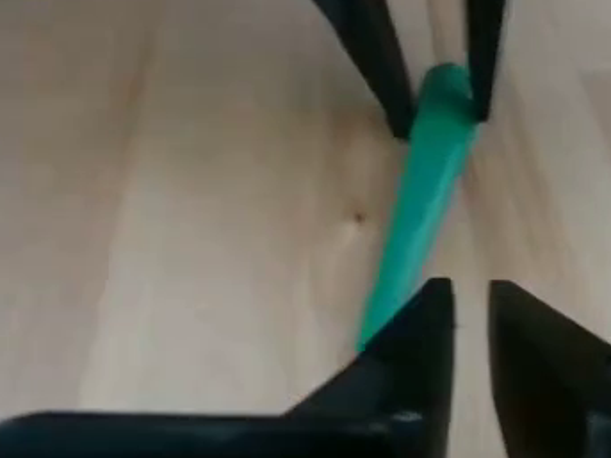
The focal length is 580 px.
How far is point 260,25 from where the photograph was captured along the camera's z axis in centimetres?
20.4

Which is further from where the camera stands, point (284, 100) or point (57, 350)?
point (284, 100)

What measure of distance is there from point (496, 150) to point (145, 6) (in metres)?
0.135

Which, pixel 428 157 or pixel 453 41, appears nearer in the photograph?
pixel 428 157

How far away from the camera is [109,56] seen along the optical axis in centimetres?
20.1

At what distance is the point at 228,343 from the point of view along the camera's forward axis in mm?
143

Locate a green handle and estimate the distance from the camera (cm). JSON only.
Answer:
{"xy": [421, 202], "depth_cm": 15.0}

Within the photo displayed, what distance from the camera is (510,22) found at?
197 mm

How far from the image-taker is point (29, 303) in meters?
0.154

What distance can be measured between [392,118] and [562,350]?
4.23 inches

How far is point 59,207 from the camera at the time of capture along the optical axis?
0.554 feet

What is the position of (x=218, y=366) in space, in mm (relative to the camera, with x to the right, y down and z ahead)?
(-19, 32, 140)

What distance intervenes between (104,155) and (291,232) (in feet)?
0.203

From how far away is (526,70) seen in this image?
18.3 centimetres

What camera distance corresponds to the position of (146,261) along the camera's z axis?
157 mm

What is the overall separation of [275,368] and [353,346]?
19 millimetres

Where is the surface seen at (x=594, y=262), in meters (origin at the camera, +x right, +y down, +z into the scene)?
(0.077, 0.009, 0.144)

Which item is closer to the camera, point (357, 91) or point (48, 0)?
point (357, 91)
